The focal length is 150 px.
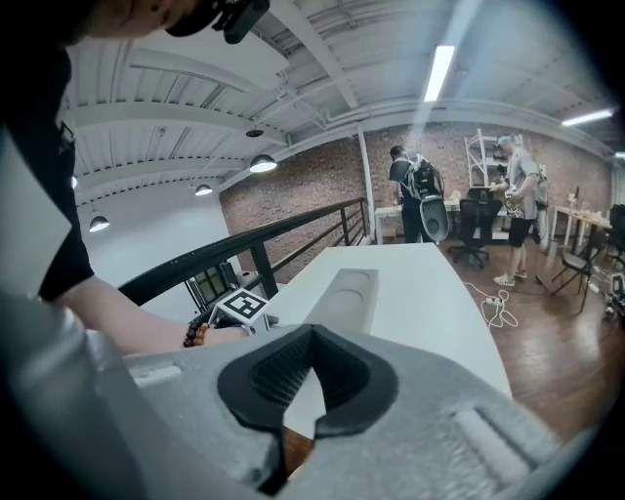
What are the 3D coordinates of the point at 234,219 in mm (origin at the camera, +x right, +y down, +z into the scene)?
(-3004, -1225, 5102)

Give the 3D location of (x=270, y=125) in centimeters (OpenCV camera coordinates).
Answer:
(-97.3, -282.1, 263.1)

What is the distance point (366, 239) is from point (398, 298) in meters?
2.849

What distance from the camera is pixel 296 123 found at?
2.770 m

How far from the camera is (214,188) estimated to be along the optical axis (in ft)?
15.073

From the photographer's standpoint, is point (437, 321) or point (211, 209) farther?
point (211, 209)

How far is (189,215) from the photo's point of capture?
162.02 inches

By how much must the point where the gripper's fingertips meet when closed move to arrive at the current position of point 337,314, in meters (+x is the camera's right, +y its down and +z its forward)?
(0.051, 0.069, 0.163)

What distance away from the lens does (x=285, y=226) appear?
840 mm

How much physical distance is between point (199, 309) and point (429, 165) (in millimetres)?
6775

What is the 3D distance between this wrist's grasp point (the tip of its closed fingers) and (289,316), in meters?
0.311

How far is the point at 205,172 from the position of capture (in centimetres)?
378.6

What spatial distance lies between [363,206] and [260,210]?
312.9 cm

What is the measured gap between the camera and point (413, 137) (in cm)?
216.9

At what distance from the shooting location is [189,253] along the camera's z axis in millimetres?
401

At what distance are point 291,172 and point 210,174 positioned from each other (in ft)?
10.074

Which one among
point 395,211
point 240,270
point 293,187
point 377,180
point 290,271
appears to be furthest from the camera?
point 240,270

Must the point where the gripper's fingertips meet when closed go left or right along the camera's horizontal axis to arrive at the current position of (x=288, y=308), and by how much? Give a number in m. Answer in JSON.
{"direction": "left", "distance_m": 0.070}

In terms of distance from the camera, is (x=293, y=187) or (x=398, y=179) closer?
(x=398, y=179)

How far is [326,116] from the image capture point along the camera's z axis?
7.560 feet

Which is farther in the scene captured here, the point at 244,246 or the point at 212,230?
the point at 212,230

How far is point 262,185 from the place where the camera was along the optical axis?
4.086 meters

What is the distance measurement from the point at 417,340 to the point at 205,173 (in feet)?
19.561

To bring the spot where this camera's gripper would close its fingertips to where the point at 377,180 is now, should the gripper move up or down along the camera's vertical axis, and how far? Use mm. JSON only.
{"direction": "up", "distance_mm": 1582}

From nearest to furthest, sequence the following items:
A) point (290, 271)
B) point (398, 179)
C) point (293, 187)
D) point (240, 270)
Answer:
1. point (398, 179)
2. point (293, 187)
3. point (290, 271)
4. point (240, 270)

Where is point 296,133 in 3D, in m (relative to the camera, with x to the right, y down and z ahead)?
(-0.473, -3.083, 3.220)

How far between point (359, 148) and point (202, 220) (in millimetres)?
5452
